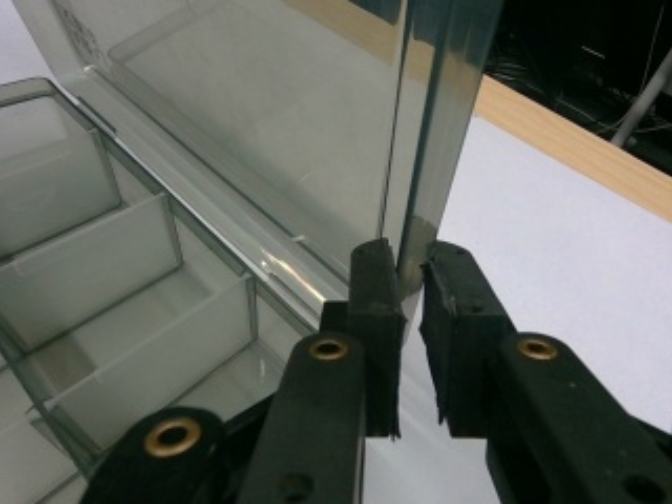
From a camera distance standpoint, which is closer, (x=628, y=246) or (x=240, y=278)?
(x=240, y=278)

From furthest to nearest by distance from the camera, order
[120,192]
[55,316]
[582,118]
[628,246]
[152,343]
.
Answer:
[582,118]
[628,246]
[120,192]
[55,316]
[152,343]

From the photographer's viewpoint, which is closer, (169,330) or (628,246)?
(169,330)

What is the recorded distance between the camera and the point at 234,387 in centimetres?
16.6

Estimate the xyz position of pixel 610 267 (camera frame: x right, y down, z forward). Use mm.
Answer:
(141, 8, 223)

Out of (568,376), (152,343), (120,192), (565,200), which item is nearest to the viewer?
(568,376)

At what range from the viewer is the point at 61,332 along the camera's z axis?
6.81 inches

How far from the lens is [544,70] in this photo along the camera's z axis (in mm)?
1681

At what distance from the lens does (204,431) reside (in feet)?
0.19

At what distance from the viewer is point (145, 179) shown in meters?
0.18

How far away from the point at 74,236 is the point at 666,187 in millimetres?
367

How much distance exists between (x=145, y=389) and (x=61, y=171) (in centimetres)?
10.0

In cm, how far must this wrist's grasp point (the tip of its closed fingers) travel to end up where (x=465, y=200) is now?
15.1

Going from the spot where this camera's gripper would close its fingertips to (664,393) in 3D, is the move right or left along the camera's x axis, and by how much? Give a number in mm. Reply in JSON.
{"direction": "right", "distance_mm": 120}

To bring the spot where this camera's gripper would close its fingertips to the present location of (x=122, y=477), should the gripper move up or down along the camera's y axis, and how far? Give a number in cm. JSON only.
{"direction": "down", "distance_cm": 1.8}

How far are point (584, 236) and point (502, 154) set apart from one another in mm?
75

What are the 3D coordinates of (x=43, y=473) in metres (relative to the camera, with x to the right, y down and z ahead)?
(-0.080, 0.061, 0.131)

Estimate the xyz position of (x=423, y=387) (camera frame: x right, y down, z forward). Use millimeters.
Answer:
(34, 52, 173)

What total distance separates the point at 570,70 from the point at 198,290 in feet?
6.48

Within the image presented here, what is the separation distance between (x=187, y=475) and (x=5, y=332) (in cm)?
13.6

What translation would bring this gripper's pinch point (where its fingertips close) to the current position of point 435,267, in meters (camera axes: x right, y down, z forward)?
(0.003, -0.003, -0.021)

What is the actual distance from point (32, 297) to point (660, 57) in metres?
1.80

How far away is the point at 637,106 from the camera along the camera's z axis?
1338 mm

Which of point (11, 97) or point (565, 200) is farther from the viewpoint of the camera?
point (565, 200)

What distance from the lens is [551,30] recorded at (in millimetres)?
1654

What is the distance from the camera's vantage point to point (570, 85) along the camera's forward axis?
1712 millimetres

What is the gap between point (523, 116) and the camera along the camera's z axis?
1.173 feet
